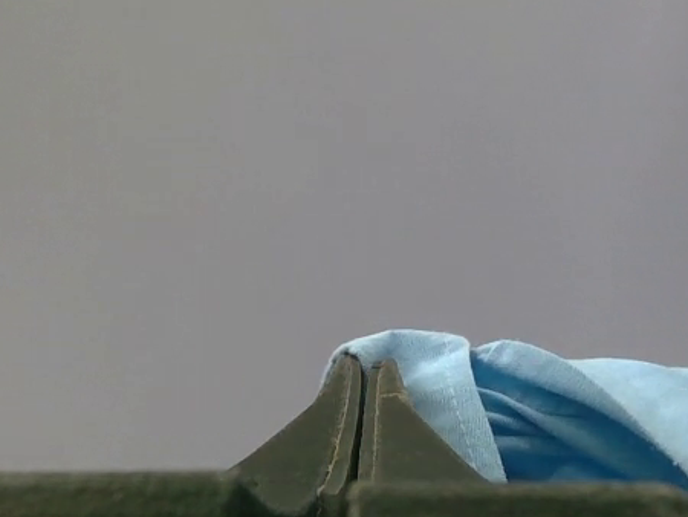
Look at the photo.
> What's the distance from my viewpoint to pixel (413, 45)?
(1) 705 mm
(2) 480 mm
(1) 705 mm
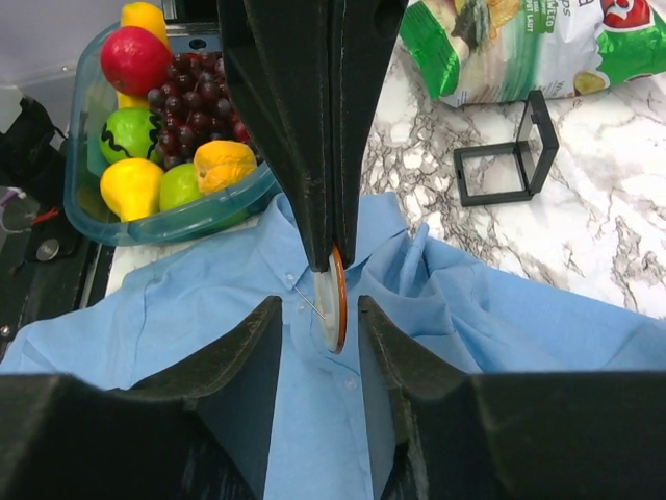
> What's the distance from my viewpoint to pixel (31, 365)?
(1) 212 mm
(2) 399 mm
(2) 399 mm
